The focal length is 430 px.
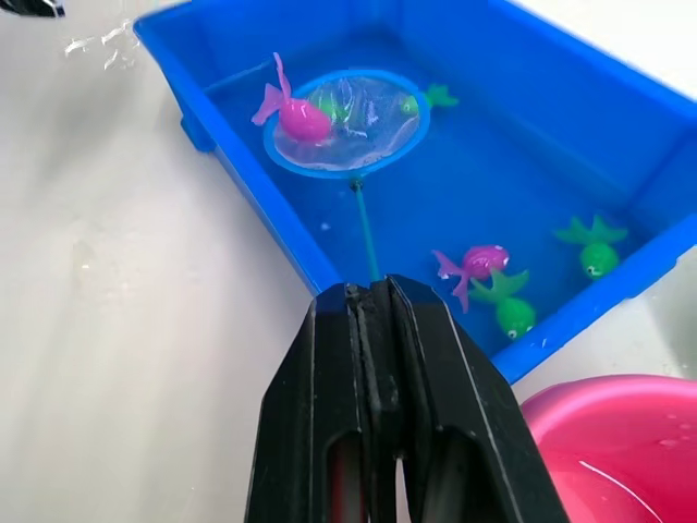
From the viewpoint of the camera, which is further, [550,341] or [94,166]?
[94,166]

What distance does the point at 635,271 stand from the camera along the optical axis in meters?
0.156

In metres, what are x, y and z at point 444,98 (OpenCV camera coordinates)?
(0.064, -0.106, 0.282)

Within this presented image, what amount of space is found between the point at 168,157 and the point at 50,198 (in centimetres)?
8.1

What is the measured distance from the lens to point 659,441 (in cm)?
13.9

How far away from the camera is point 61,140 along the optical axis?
0.311 metres

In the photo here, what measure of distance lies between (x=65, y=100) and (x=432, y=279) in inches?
12.75

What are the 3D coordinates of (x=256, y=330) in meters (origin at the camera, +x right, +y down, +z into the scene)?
(-0.047, 0.037, 0.217)

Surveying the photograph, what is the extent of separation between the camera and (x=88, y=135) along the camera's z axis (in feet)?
1.018

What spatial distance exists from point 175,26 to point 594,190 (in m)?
0.281

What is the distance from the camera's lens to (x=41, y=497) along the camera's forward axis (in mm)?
186

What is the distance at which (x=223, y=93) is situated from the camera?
32.5 cm

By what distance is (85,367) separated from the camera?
0.215 m

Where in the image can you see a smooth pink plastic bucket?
(621, 447)

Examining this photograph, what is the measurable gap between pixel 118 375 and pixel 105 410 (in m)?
0.017

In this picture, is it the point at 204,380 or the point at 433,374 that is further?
the point at 204,380

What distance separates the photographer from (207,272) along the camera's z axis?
237 millimetres

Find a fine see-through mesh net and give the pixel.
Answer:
(345, 121)

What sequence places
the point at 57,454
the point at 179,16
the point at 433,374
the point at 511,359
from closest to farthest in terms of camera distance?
1. the point at 433,374
2. the point at 511,359
3. the point at 57,454
4. the point at 179,16
